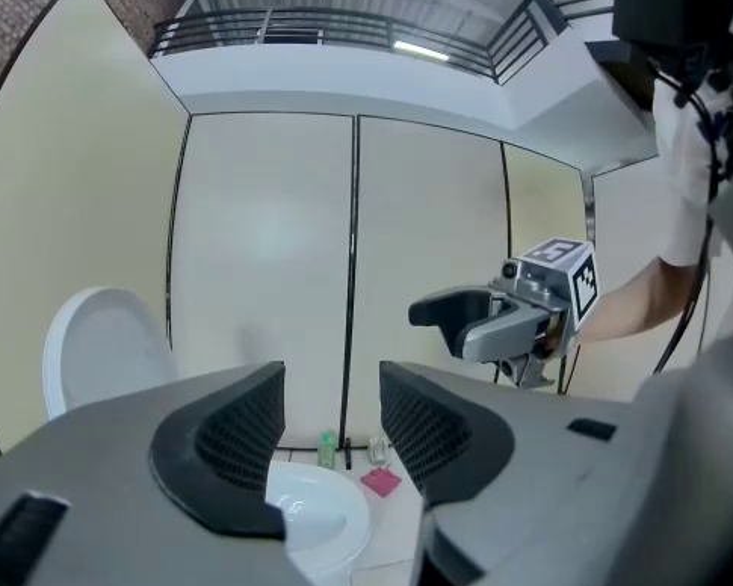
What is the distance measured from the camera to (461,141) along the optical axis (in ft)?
3.44

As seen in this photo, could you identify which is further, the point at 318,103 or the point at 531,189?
the point at 318,103

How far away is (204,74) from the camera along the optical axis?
3.634 ft

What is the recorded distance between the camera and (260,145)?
0.84m

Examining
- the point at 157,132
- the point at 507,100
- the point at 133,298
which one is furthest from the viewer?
the point at 507,100

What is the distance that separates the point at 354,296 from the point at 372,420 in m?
0.66

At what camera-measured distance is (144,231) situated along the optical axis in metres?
0.62

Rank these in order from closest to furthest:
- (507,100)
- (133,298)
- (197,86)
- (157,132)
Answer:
(133,298)
(157,132)
(197,86)
(507,100)

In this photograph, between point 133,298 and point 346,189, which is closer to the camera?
point 133,298

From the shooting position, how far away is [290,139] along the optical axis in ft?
2.85

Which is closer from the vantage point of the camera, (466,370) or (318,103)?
(466,370)

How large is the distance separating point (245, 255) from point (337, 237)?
42.2 centimetres

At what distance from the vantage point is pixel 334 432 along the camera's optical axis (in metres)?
1.12

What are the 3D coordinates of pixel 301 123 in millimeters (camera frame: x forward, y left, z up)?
(866, 294, 806)

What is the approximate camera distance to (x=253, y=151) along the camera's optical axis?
83.8 centimetres

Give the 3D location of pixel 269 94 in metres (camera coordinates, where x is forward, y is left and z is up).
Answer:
(1.295, 0.745, 1.588)

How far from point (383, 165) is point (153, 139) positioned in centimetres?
102.9

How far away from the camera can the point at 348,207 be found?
3.193ft

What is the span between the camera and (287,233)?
0.93 meters

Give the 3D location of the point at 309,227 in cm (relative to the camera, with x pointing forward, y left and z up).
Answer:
(94.9, 25.0, 28.7)

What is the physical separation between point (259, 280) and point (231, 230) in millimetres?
259

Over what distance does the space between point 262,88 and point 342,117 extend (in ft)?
3.73

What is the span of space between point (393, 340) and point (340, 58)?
2.31m
